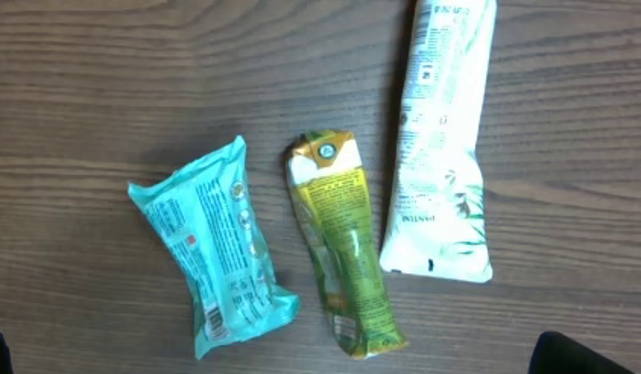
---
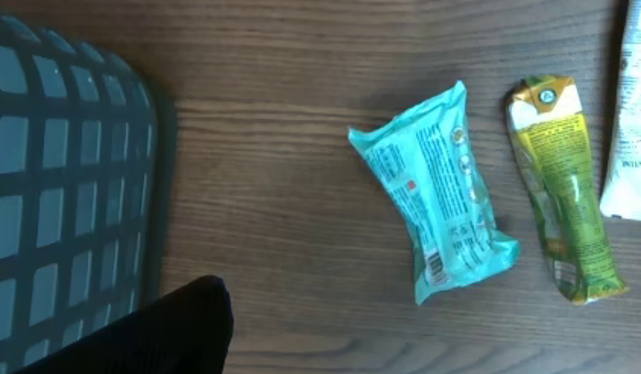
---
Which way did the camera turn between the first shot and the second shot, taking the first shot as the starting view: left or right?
left
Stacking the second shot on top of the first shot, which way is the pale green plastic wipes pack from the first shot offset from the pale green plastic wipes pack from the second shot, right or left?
left
